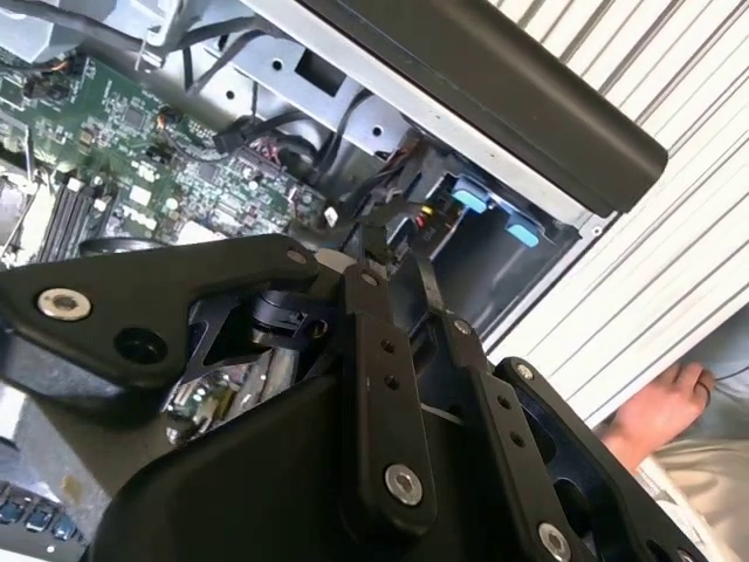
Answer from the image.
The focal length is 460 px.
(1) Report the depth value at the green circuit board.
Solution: Roughly 32.2 centimeters.
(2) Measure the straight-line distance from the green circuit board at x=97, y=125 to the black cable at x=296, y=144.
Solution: Estimated: 14.1 centimeters.
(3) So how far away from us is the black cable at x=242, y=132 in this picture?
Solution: Around 30.7 centimeters.
